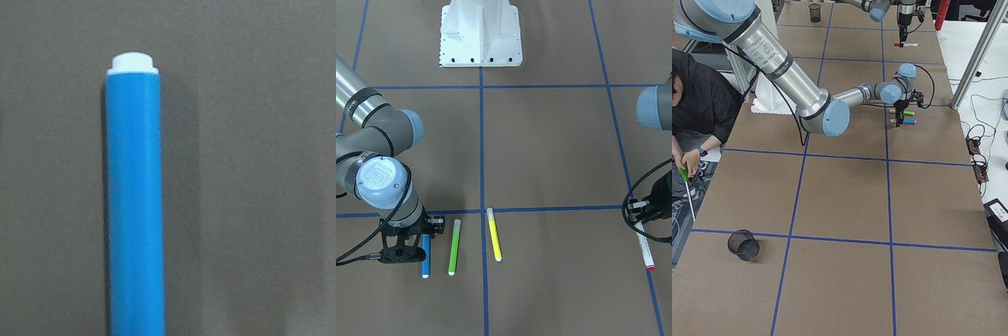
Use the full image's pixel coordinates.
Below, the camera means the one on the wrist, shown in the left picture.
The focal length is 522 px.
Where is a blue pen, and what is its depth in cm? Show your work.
Pixel: (135, 223)
Opposite edges: (106, 217), (161, 216)
Span in the image = √((161 - 106)² + (217 - 216)²) = 55 px
Physical span ≈ 1.6 cm
Depth = focal length · physical span / span in the image = 522 · 1.6 / 55 = 15.2 cm
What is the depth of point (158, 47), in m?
0.163
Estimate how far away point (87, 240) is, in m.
0.160
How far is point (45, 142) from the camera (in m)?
0.162
